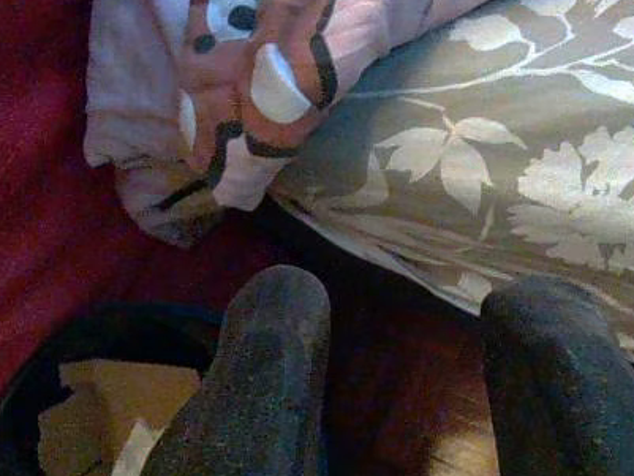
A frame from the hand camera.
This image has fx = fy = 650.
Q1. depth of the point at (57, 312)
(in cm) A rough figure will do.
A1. Approximately 59 centimetres.

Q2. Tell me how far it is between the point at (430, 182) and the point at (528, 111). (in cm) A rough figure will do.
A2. About 7 centimetres, straight-line.

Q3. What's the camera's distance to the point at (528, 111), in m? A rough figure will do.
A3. Its depth is about 0.34 metres.

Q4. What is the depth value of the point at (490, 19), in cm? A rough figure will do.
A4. 36 centimetres from the camera.

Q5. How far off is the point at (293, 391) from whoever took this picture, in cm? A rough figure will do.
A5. Looks like 7 centimetres.

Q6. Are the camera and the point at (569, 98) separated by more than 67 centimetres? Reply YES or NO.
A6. NO

